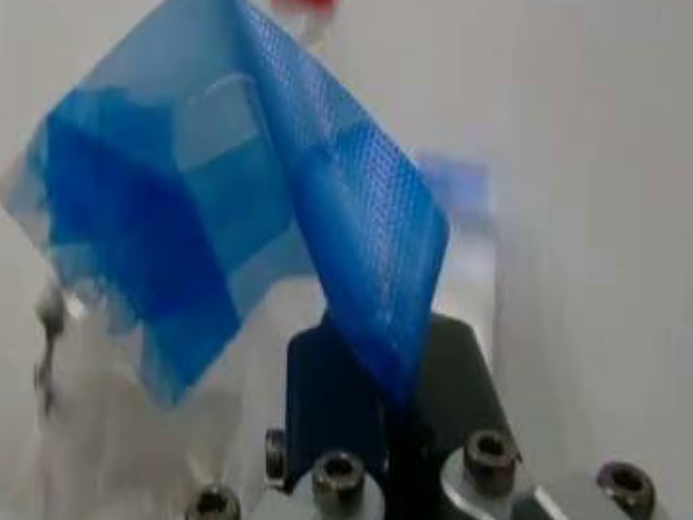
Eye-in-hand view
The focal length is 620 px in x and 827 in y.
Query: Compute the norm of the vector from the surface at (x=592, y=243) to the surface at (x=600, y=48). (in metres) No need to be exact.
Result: 0.10m
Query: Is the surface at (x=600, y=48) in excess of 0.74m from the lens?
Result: no
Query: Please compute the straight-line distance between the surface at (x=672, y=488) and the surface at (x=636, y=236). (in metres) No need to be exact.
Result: 0.12m
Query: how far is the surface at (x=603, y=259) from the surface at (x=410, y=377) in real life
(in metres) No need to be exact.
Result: 0.36m
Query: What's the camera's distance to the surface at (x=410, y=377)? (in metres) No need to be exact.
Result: 0.11m
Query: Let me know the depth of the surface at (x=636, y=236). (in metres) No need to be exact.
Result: 0.43m
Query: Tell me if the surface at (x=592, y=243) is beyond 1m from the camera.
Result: no
